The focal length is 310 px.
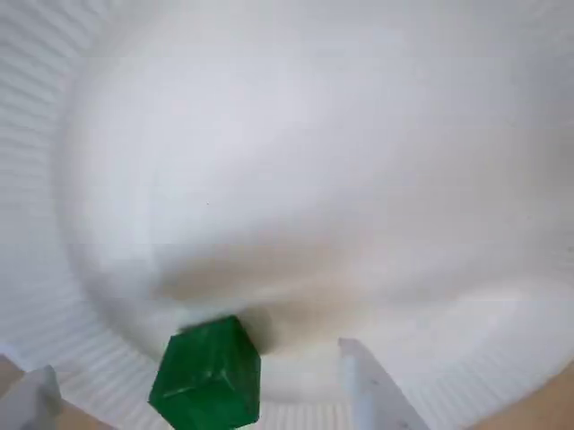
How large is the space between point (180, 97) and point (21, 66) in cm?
3.4

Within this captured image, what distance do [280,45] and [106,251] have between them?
70 millimetres

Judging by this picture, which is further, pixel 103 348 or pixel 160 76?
pixel 103 348

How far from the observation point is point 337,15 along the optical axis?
0.069 m

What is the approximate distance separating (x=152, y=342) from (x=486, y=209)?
0.114 m

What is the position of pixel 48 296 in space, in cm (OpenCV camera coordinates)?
(-6.3, 1.8, 9.2)

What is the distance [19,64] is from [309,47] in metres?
0.064

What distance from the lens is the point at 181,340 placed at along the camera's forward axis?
0.330 feet

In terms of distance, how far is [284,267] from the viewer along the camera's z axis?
96mm

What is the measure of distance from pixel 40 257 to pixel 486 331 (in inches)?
5.71

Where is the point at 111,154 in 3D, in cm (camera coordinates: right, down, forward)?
(-3.7, -2.0, 7.8)

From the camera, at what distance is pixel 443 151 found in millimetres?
85

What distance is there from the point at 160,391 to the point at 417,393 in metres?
0.096

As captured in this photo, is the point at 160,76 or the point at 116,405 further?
the point at 116,405

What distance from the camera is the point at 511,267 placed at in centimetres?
10.2

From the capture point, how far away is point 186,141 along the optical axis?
0.078 metres

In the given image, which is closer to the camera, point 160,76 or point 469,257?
point 160,76

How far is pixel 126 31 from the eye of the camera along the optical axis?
0.067m

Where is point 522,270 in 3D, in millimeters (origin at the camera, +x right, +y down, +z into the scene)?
(85, 11, 101)

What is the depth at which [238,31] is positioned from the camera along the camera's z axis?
2.71 inches

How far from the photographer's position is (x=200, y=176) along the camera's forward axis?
0.082 meters
